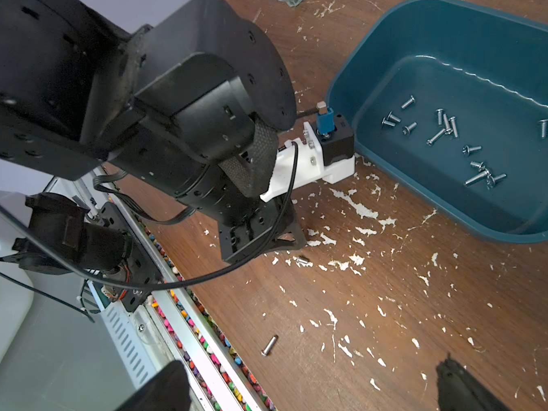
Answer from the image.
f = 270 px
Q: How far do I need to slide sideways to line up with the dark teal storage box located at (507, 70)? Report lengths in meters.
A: 0.196 m right
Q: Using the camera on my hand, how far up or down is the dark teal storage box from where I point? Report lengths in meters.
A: 0.092 m up
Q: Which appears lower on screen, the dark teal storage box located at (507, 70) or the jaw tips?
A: The jaw tips
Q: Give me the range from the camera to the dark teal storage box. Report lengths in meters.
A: Approx. 0.276 m
